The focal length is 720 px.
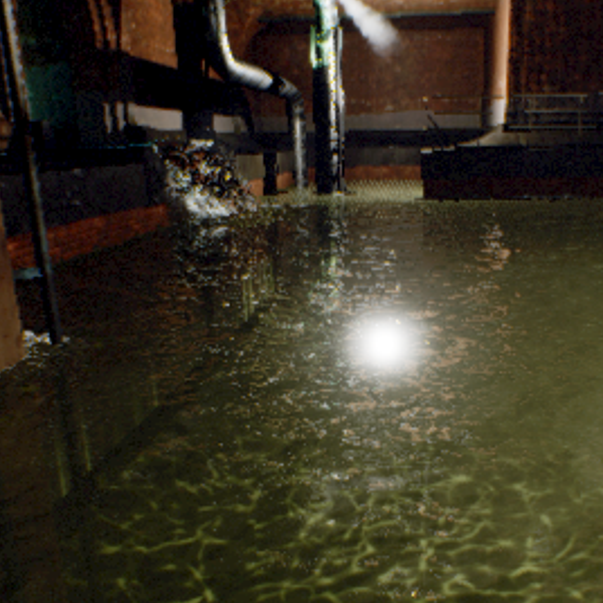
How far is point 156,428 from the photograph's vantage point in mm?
12762

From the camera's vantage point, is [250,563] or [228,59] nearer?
[250,563]

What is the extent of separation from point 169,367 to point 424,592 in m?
7.08

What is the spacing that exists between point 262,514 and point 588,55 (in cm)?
1597

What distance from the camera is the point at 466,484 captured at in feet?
39.1

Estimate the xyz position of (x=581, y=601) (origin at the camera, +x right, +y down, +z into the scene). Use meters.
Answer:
(3.48, 3.74, 8.33)

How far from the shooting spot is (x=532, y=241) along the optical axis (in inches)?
753

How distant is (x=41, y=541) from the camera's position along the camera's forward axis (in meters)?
5.60

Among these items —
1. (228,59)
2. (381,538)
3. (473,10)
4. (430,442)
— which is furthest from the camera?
(473,10)

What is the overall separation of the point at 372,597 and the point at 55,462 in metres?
4.57

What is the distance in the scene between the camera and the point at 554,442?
43.0ft

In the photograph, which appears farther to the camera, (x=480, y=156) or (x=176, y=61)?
(x=176, y=61)

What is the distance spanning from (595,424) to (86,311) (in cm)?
942

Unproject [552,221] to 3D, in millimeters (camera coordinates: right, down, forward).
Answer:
(6690, -2046, 18937)

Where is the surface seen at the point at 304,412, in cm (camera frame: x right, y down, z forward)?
(11, 239, 1500)

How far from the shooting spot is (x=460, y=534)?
1039 cm

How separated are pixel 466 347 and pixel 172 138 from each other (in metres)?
9.91

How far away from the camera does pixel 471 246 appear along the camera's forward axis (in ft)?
63.8

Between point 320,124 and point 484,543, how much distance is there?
1472 centimetres

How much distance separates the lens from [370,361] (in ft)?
60.3

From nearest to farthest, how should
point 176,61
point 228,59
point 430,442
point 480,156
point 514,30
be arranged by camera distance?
point 430,442
point 228,59
point 480,156
point 514,30
point 176,61

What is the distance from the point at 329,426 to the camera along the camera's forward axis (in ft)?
47.8

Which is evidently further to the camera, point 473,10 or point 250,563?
point 473,10
